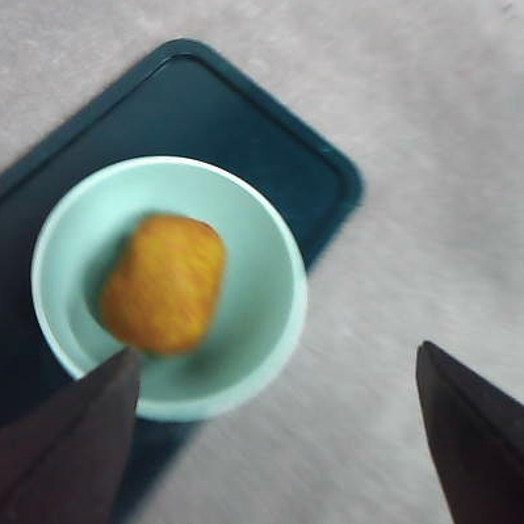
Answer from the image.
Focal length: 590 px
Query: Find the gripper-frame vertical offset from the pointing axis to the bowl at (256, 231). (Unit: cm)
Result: down 4.4 centimeters
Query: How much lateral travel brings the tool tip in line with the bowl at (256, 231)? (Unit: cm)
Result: left 1.3 centimeters
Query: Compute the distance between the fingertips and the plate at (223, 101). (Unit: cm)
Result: 28.9 centimeters
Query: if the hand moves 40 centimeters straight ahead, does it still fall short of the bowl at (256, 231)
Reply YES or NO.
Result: NO
